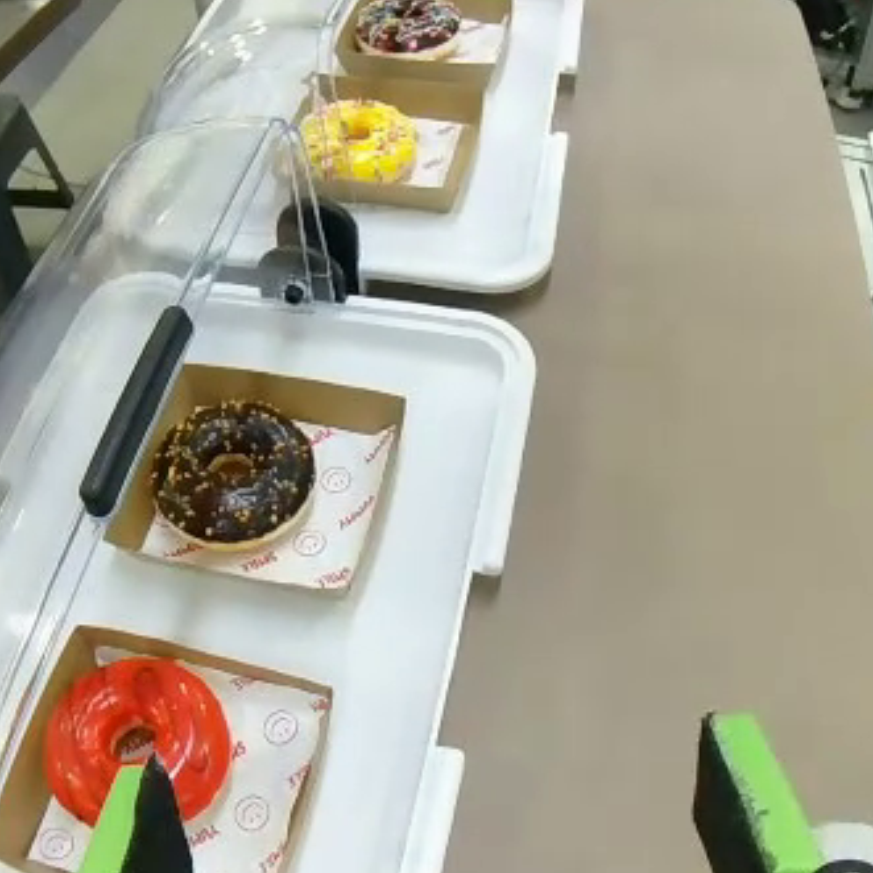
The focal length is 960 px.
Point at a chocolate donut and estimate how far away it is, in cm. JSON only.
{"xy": [233, 468], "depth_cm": 53.7}
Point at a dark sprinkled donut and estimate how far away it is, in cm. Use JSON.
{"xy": [402, 19], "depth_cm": 77.3}
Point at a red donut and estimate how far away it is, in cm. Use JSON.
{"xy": [138, 705], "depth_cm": 45.1}
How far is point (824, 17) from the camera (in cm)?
223.3
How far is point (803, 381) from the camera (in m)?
0.583
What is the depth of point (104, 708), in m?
0.450
